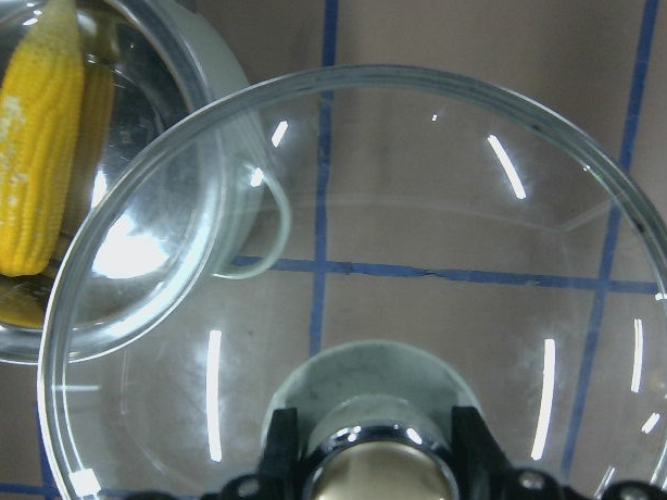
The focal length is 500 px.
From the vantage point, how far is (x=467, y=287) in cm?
41.4

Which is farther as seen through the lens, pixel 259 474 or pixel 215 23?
pixel 215 23

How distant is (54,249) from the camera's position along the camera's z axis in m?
0.347

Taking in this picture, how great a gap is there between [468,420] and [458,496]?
22mm

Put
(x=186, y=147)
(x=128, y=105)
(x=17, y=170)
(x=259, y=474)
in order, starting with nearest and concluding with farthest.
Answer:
1. (x=259, y=474)
2. (x=186, y=147)
3. (x=17, y=170)
4. (x=128, y=105)

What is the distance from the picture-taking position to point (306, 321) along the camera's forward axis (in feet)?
1.230

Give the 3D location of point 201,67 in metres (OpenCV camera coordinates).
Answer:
(-0.067, -0.092, 0.257)

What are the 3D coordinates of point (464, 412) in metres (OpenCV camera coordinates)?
(0.039, 0.048, 0.149)

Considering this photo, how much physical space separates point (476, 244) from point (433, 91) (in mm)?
251

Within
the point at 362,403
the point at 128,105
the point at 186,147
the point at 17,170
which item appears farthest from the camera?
the point at 128,105

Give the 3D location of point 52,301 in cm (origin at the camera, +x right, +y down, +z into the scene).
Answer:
(-10.1, 1.9, 18.1)

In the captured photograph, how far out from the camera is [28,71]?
30.0cm

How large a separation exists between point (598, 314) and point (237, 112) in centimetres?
32.3

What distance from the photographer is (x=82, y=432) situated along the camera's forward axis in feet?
0.586

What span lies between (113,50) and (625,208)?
1.069 ft

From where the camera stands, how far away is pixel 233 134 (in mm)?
171

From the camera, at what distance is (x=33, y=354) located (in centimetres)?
29.4

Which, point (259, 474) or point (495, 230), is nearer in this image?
point (259, 474)

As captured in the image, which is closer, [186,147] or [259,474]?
[259,474]

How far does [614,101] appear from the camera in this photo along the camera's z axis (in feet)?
1.264

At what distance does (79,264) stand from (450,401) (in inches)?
5.23

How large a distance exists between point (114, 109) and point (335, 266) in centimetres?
19.9

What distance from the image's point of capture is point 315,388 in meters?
0.148
